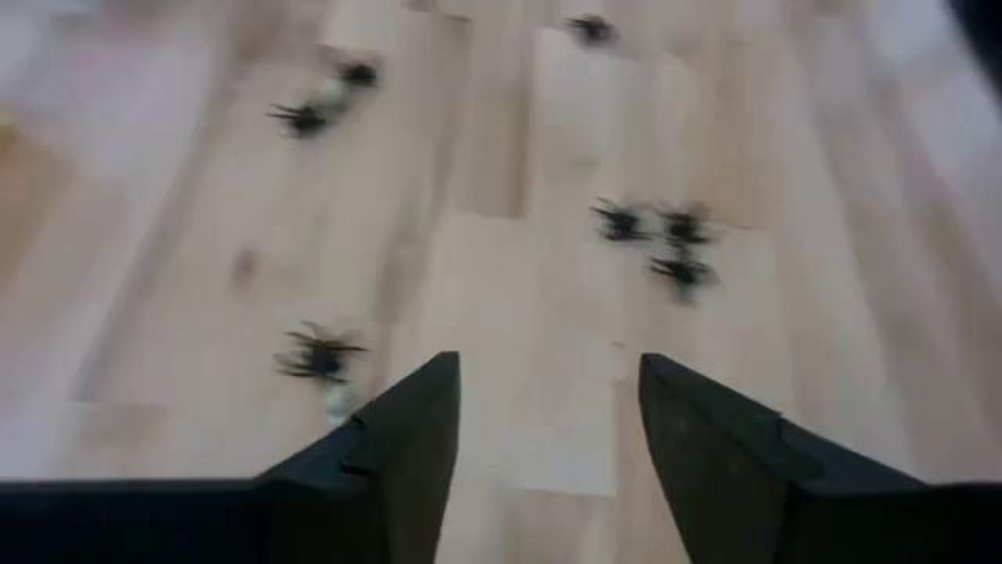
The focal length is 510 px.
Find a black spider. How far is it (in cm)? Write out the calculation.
Location: (315, 361)
Edge pixels: (309, 377), (329, 332)
Size in pixels = √((329 - 309)² + (377 - 332)²) = 49 px
Actual size ≈ 2.0 cm
Depth = focal length · actual size / size in pixels = 510 · 2.0 / 49 = 20.8 cm
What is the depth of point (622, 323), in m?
0.236
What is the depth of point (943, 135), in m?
0.321
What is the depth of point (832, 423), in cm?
22.3
